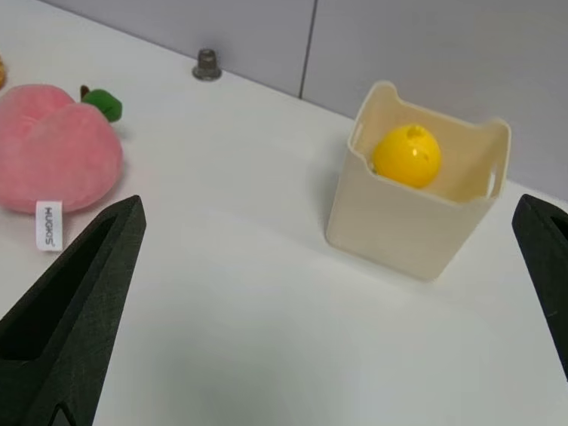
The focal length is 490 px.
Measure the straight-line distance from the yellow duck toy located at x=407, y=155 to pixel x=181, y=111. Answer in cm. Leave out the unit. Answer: 28.2
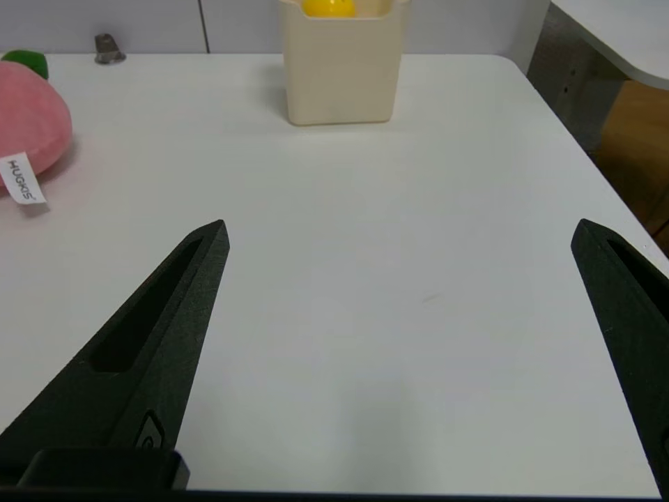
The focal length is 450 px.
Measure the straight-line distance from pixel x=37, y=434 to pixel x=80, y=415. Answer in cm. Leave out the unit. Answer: 0.5
